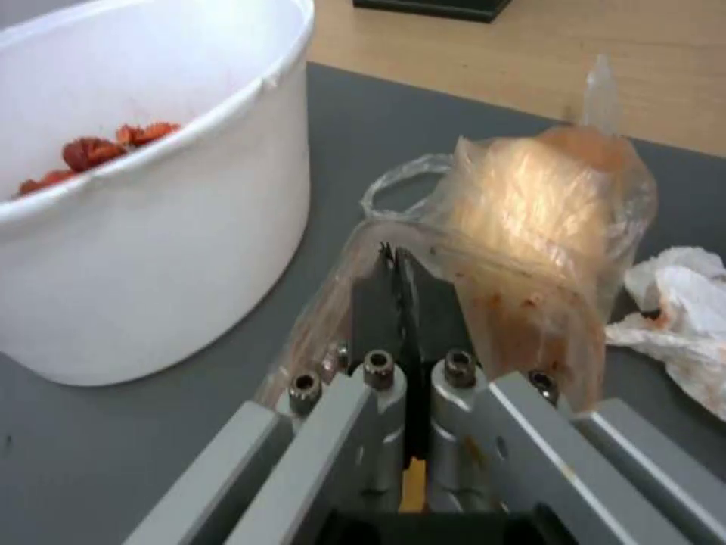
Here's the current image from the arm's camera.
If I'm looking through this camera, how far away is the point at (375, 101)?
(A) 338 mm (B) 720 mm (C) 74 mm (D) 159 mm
(A) 338 mm
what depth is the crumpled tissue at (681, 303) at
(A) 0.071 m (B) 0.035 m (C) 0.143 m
(C) 0.143 m
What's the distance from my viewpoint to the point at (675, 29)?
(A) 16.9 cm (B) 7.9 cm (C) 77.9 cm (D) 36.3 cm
(D) 36.3 cm
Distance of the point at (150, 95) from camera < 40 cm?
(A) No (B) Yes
(B) Yes
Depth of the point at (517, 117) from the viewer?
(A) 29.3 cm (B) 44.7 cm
(A) 29.3 cm
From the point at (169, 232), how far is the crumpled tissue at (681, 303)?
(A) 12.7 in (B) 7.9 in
(B) 7.9 in
